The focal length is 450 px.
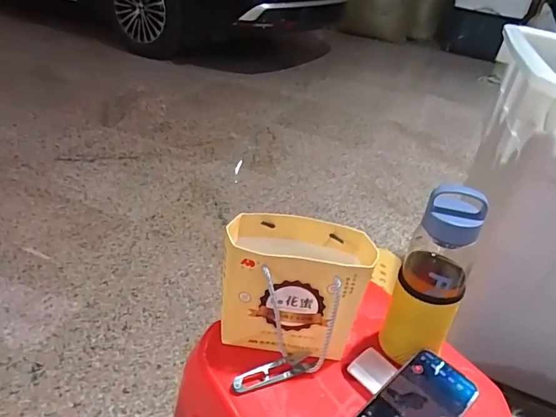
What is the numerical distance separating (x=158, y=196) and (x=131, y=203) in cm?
10.2

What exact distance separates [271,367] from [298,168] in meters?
1.451

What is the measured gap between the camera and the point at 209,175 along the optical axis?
1.799 meters

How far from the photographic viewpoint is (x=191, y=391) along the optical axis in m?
0.550

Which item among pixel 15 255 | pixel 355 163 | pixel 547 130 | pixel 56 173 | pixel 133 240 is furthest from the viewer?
pixel 355 163

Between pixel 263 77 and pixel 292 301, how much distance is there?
2.522m

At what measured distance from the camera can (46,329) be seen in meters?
1.084

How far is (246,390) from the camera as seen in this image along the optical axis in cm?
49.1

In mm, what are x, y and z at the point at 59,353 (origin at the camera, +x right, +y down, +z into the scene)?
(-512, 338, 1041)

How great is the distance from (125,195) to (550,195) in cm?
132.5

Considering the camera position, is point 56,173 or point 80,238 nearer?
point 80,238

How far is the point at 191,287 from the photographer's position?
1.279 m

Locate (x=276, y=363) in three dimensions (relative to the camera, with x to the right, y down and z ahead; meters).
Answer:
(-0.002, 0.181, 0.519)

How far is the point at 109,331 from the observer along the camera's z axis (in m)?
1.111

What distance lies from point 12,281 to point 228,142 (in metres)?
1.165

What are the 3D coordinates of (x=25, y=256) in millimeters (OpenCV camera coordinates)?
(-717, 136, 1264)

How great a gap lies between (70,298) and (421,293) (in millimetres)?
993

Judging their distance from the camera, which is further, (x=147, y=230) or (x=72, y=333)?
(x=147, y=230)

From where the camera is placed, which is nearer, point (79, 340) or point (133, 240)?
point (79, 340)

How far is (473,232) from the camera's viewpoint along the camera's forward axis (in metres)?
0.458

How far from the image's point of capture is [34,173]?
5.202 feet

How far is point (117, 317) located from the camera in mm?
1151

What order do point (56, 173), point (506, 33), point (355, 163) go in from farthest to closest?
point (355, 163), point (56, 173), point (506, 33)
